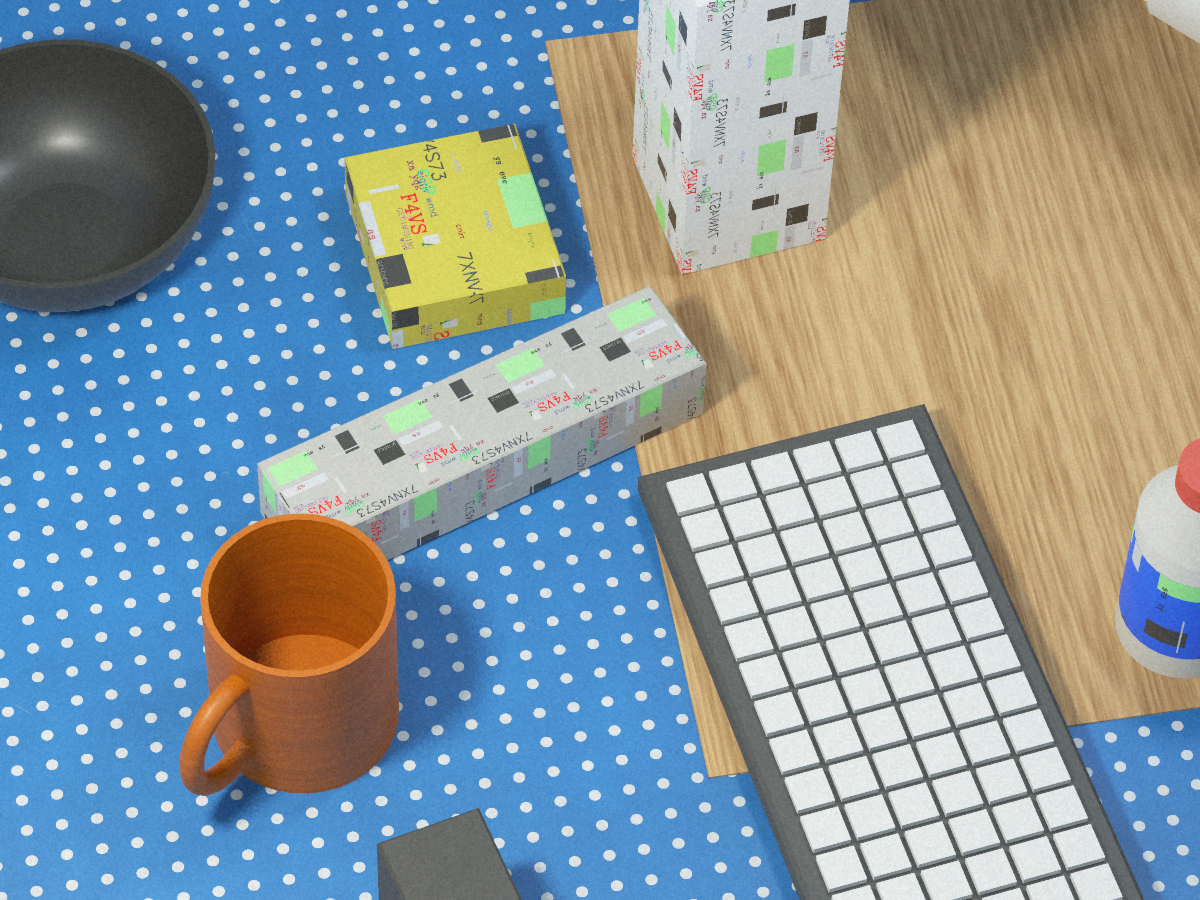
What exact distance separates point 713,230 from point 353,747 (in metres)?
0.304

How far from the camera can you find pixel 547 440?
1.905 metres

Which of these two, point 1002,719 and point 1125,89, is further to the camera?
point 1125,89

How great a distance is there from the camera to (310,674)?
177.3cm

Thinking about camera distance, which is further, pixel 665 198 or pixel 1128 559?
pixel 665 198

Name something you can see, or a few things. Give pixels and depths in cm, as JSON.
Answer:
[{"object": "bowl", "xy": [94, 173], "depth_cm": 202.1}]

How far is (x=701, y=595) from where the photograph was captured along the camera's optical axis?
188.8cm

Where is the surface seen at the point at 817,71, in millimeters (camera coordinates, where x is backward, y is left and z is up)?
(-1911, -92, 160)

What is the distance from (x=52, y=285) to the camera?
1.924 m

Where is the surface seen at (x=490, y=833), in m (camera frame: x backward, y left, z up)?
(-1.777, 0.043, -0.151)

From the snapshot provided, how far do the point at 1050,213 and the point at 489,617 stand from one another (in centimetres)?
33.0

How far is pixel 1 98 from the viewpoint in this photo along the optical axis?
2.010 m

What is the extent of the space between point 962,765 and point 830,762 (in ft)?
0.176

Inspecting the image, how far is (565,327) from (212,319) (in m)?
0.163

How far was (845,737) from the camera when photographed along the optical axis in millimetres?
1846

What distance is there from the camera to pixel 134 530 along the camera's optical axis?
1918mm

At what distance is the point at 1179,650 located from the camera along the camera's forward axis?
6.131 feet

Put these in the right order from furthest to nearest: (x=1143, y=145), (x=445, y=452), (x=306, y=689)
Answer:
(x=1143, y=145), (x=445, y=452), (x=306, y=689)
